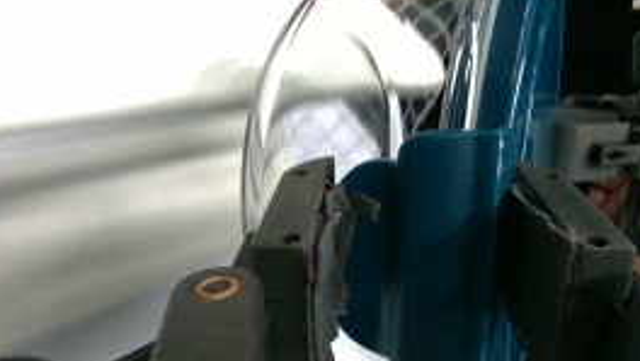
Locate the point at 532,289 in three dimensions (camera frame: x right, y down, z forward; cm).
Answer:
(3.4, 1.8, 8.2)

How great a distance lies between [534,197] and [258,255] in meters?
0.05

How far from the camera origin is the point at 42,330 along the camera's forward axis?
288 millimetres

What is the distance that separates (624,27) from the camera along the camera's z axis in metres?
1.02

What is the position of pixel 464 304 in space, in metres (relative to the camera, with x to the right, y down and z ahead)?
(0.025, 0.022, 0.090)

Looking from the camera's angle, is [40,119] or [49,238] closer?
[49,238]

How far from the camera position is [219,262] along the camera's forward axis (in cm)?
38.4

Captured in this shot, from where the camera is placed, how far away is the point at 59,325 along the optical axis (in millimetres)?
295

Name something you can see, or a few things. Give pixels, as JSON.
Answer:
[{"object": "container", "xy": [343, 66]}]

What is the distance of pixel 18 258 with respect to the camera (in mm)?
301

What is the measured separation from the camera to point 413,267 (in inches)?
3.61

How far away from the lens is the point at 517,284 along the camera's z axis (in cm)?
8.8

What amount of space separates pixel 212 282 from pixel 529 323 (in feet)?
0.17

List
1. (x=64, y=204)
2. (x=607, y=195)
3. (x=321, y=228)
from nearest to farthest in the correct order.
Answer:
(x=321, y=228)
(x=607, y=195)
(x=64, y=204)

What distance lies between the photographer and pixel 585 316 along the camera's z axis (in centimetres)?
7.1

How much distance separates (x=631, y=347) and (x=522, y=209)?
2.9cm

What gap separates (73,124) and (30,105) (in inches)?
1.10

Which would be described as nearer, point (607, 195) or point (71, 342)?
point (607, 195)
